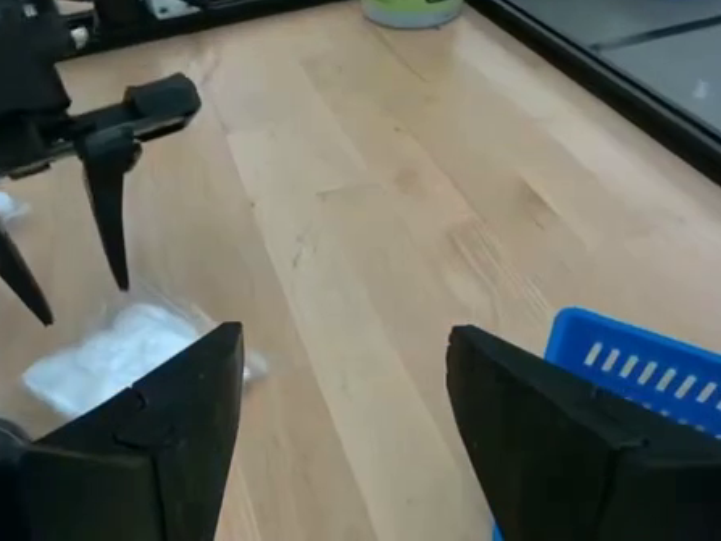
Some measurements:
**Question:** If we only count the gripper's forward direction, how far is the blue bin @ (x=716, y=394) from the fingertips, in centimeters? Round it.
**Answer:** The blue bin @ (x=716, y=394) is 8cm ahead.

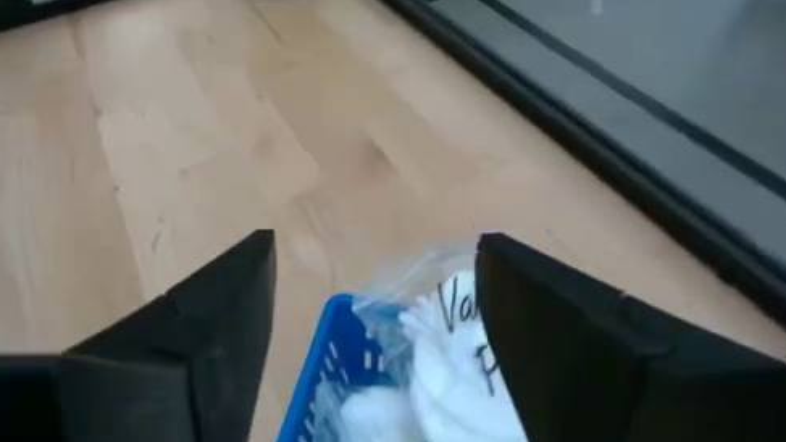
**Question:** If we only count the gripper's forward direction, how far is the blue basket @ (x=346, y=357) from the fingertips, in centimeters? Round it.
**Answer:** The blue basket @ (x=346, y=357) is 9cm ahead.

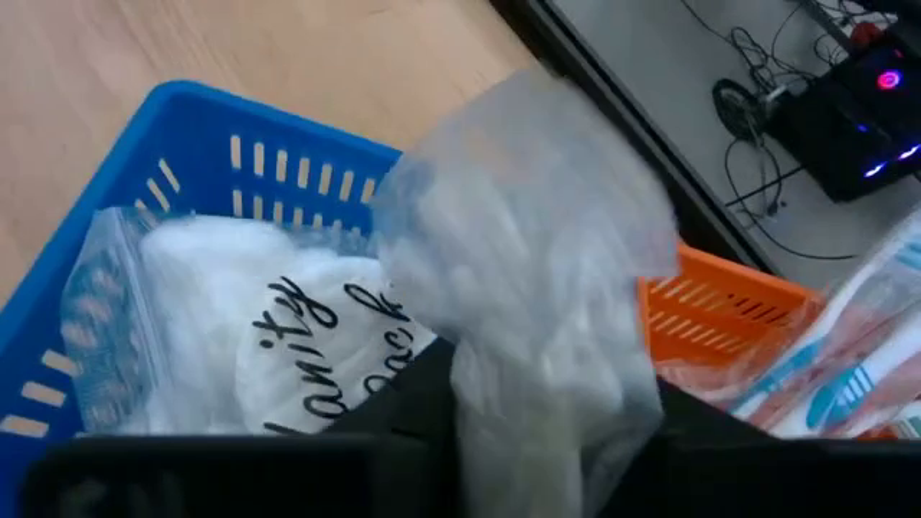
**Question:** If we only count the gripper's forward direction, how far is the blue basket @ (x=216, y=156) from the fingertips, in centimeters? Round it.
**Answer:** The blue basket @ (x=216, y=156) is 5cm ahead.

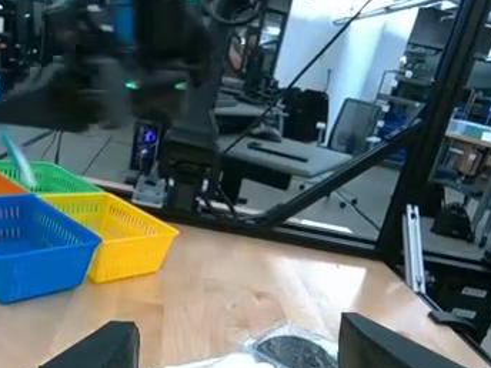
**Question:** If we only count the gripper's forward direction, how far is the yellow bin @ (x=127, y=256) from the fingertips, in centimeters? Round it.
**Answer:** The yellow bin @ (x=127, y=256) is 38cm ahead.

